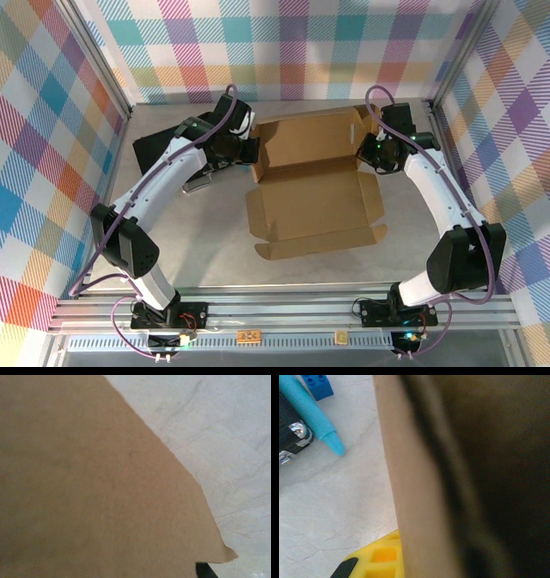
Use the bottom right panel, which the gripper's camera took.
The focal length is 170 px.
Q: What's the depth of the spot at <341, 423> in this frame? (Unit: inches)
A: 11.4 inches or so.
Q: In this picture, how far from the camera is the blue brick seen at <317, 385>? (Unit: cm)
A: Looks like 24.7 centimeters.
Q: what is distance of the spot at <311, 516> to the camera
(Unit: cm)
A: I'd estimate 27.0 centimeters.
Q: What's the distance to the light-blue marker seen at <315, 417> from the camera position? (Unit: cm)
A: Maybe 25.1 centimeters.
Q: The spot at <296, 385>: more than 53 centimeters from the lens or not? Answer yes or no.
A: no
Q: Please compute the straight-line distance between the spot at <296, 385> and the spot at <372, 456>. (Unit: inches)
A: Roughly 5.9 inches.
